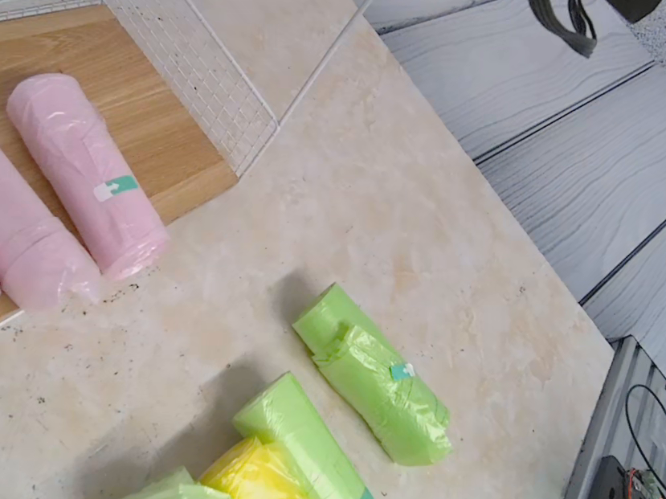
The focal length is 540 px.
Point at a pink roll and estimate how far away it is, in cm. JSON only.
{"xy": [51, 112], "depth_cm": 34.0}
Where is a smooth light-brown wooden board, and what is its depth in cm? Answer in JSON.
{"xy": [78, 42], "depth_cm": 43.3}
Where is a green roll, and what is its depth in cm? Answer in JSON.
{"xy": [281, 416], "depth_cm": 34.3}
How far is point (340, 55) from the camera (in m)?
0.649
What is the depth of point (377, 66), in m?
0.685
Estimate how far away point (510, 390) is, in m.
0.537
